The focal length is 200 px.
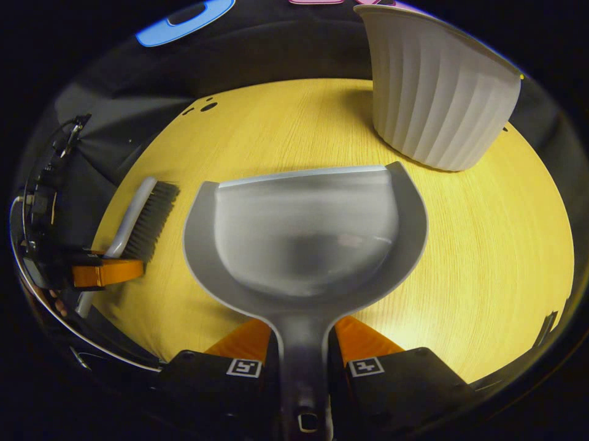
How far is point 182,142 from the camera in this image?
0.350 meters

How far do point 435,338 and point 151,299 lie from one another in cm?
34.9

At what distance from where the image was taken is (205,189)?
0.188 meters

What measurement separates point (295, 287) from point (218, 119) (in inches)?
16.58

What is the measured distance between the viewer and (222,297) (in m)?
0.120

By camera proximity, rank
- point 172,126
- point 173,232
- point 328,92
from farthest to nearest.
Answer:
1. point 172,126
2. point 328,92
3. point 173,232

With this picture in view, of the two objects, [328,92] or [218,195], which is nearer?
[218,195]

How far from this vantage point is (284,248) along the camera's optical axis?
0.172 metres

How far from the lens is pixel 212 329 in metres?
0.173

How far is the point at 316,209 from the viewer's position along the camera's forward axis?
0.181m

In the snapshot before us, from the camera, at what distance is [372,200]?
172 millimetres

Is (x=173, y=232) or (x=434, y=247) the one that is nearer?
(x=434, y=247)

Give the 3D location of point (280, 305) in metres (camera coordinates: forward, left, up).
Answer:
(0.136, 0.011, -0.073)

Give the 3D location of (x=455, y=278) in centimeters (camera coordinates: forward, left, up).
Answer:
(14.7, -17.1, -6.9)

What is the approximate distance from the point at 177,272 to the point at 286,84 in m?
0.539

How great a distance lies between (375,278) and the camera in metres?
0.141

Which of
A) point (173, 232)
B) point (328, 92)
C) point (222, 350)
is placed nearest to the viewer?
point (222, 350)

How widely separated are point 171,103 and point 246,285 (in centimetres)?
71.8

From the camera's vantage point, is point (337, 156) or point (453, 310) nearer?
point (453, 310)

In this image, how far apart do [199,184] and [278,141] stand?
14.4 centimetres

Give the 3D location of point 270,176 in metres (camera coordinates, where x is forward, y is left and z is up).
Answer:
(0.188, 0.023, 0.050)

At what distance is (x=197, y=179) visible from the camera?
277 millimetres

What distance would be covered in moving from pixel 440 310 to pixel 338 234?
5.63 inches
